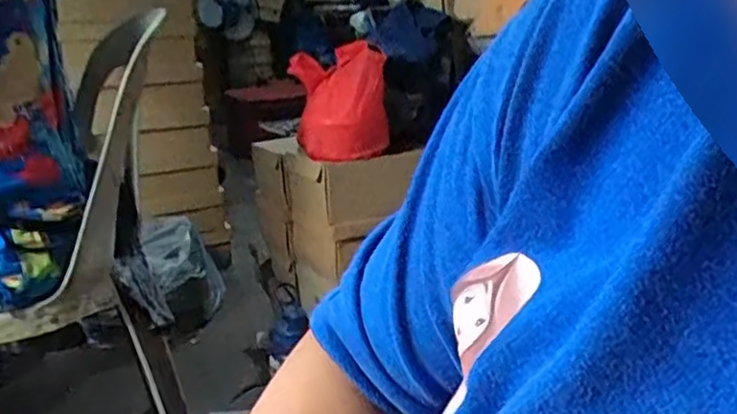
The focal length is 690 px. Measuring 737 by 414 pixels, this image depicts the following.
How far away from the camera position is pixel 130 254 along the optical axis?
3.427ft

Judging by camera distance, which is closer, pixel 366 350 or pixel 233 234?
pixel 366 350

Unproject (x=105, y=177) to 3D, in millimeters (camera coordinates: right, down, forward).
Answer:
(-371, -41, 973)

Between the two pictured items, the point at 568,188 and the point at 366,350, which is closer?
the point at 568,188

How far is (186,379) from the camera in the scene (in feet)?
5.18

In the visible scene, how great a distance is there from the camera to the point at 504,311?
0.20 metres

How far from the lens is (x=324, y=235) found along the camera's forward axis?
1314 mm

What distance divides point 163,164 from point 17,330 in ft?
3.47

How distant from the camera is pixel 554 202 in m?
0.20

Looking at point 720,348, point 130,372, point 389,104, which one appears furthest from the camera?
point 130,372

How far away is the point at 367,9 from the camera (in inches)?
106.89

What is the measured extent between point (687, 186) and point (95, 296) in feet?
2.97

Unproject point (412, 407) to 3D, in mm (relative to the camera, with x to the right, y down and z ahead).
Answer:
(19, 87, 298)

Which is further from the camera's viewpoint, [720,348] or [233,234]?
[233,234]

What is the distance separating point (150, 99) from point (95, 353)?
61.4cm

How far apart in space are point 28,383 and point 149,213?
507 mm

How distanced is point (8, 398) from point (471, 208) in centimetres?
148.8

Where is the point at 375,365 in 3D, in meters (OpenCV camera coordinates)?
(0.003, 0.071, 0.310)

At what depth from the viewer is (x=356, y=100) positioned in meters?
1.10

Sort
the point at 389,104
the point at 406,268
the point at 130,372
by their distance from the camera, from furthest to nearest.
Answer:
the point at 130,372 → the point at 389,104 → the point at 406,268

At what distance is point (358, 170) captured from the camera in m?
1.14

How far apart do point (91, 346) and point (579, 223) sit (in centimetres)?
157.3

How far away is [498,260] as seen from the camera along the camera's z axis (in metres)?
0.22
